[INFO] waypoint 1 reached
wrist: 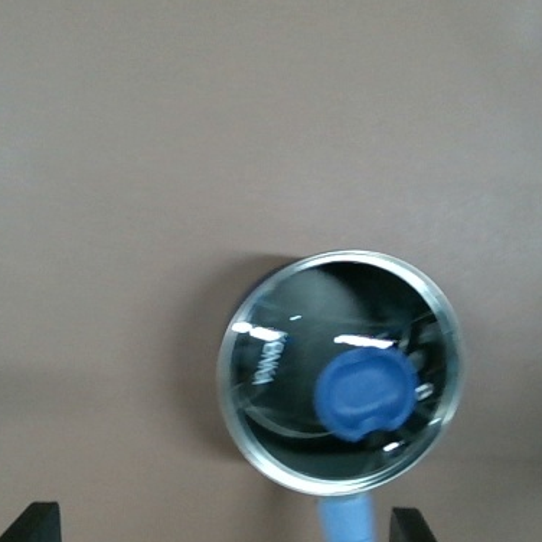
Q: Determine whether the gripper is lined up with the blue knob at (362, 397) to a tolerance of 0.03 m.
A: no
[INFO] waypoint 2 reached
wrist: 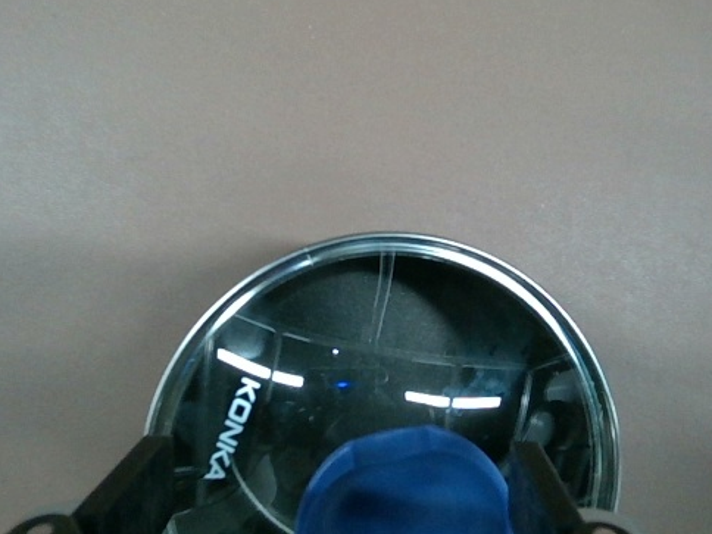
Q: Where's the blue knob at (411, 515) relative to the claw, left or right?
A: right
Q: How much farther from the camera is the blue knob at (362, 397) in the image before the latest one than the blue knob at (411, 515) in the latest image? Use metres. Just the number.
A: 0.179
